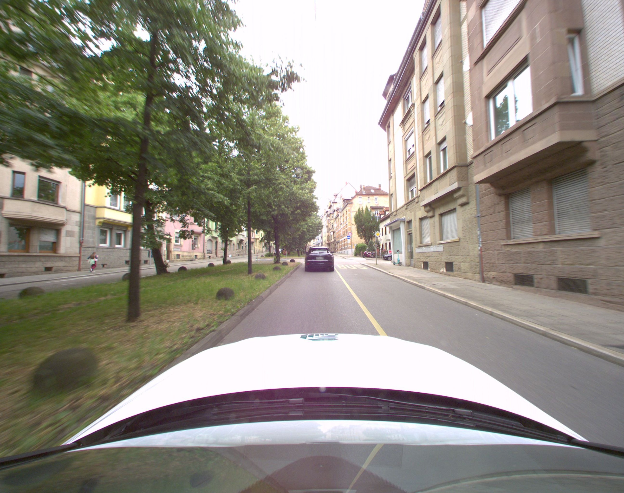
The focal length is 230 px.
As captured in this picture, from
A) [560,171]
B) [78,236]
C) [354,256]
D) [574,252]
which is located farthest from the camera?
[354,256]

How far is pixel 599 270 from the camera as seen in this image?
545 centimetres

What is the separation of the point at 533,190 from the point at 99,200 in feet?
90.2

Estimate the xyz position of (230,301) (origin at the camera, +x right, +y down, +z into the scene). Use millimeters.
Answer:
(-2102, 1374, 5728)

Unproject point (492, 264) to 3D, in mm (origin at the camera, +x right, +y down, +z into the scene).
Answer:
(6735, 738, 8924)

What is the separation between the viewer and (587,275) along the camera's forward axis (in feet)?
18.8

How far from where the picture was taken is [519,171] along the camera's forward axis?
23.9 feet

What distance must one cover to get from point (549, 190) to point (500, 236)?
216cm

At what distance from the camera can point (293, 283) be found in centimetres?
1025

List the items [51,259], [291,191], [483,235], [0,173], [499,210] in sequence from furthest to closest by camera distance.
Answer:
[51,259]
[0,173]
[291,191]
[483,235]
[499,210]

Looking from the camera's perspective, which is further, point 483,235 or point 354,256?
point 354,256

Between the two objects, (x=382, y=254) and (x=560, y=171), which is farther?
(x=382, y=254)

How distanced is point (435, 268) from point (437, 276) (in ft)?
7.09

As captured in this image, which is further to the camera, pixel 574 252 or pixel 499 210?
pixel 499 210

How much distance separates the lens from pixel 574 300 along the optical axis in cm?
587

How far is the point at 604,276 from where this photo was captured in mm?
5397

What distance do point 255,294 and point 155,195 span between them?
7316 mm

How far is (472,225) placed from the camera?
10.1 m

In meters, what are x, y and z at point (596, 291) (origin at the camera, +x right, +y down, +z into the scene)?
(6.66, 1.10, 5.56)

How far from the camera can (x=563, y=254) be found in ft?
20.6

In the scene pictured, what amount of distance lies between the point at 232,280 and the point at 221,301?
382 cm

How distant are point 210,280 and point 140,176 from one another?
5836mm

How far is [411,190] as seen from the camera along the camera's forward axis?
1757 centimetres
